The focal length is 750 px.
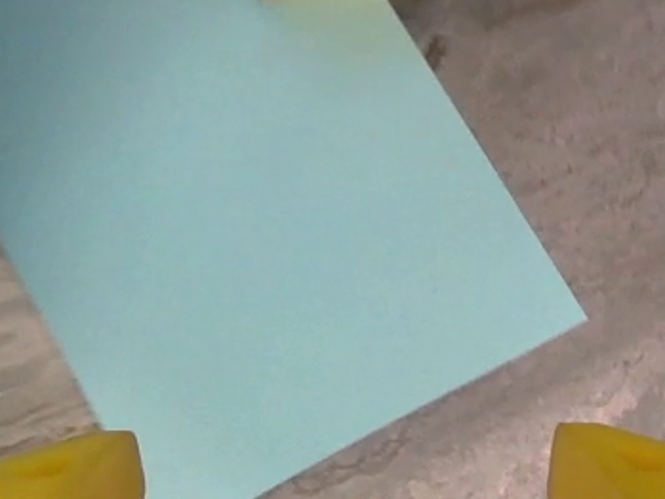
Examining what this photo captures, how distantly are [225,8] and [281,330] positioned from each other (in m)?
0.067

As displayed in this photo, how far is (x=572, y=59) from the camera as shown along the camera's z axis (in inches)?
7.91

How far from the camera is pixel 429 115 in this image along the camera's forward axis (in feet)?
0.461

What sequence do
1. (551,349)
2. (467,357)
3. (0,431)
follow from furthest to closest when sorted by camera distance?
1. (551,349)
2. (0,431)
3. (467,357)

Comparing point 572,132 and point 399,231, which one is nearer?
point 399,231

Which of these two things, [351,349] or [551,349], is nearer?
[351,349]

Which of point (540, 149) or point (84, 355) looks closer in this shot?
point (84, 355)

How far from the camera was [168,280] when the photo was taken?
151 millimetres

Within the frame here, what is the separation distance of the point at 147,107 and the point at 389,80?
51 millimetres

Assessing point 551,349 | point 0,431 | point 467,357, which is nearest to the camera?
point 467,357

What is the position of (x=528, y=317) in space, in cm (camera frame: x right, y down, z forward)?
(3.6, 1.2, 13.7)

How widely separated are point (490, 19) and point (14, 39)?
119 mm

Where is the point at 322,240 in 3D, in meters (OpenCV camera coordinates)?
(-0.002, -0.002, 0.141)

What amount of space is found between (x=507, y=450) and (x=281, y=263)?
7.9 cm

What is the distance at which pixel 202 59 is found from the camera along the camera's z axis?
0.501 feet

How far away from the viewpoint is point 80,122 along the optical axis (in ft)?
0.513

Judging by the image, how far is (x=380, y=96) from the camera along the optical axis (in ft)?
0.463

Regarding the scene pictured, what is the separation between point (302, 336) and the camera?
0.144 metres

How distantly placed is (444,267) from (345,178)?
25 mm

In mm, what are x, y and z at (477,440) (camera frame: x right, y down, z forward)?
(34, 45, 181)

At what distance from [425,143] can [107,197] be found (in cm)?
6.6

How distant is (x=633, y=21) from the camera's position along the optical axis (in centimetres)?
20.7

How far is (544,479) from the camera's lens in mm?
183
